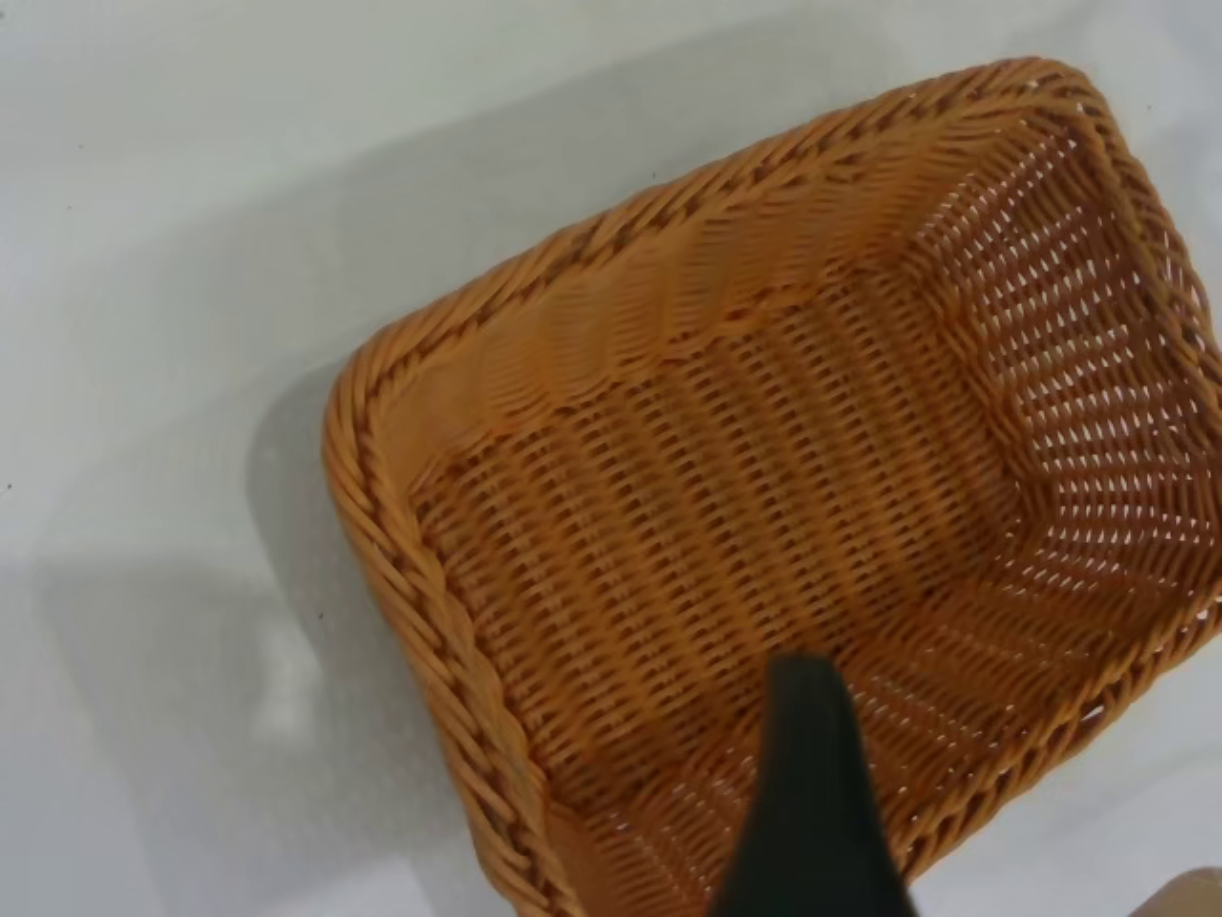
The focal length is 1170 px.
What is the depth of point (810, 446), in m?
0.426
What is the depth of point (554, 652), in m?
0.379
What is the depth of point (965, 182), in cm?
42.7
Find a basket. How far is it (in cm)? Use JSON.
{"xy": [860, 396], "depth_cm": 43.7}
